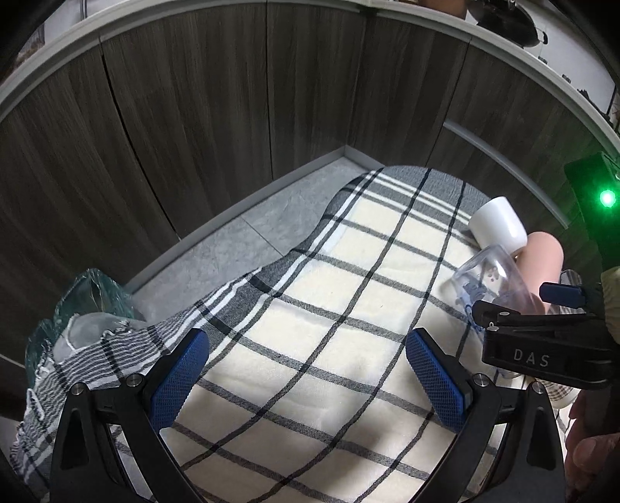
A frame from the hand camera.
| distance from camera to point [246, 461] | 13.0 centimeters |
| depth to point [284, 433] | 14.7 centimeters |
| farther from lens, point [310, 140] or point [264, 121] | point [310, 140] |
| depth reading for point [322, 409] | 15.8 centimeters |
